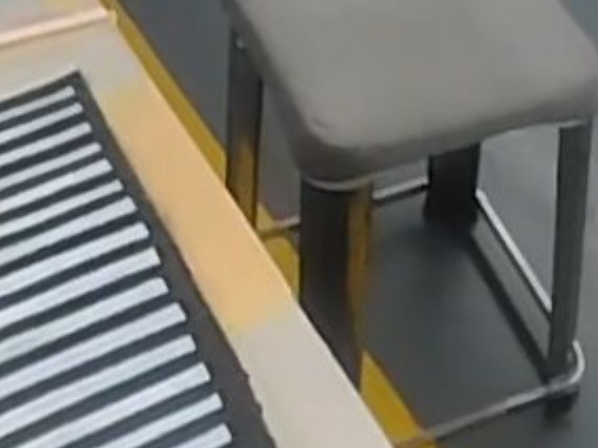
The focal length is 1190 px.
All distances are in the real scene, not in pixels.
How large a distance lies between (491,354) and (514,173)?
253 millimetres

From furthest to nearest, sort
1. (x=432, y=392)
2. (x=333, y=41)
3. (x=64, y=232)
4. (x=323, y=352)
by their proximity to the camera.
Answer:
(x=432, y=392), (x=333, y=41), (x=64, y=232), (x=323, y=352)

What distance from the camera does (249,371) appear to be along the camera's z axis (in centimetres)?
59.9

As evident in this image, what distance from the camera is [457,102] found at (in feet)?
3.41

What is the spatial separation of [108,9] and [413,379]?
824 mm

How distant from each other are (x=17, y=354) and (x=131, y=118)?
0.16 metres

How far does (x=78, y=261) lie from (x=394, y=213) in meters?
0.91

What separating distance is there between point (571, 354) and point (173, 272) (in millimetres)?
845

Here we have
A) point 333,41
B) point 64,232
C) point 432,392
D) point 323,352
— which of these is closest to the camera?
point 323,352

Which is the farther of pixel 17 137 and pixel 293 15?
pixel 293 15

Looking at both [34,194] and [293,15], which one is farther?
[293,15]

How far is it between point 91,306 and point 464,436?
82.7 cm

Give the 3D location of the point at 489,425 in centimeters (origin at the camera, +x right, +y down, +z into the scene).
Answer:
(22.1, 23.5, 138.0)

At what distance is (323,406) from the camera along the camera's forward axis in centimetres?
58.1

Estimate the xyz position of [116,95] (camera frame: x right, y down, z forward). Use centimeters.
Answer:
(-10.7, -7.6, 71.8)

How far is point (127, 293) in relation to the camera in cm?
62.7

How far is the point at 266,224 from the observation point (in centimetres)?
153.2

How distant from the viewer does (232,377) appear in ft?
1.95

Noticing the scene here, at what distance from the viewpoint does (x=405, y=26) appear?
108.1 cm

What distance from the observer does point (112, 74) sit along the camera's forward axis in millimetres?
728

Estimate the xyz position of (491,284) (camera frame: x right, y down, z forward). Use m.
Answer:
(0.248, 0.079, 1.524)

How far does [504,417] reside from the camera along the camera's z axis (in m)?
1.38
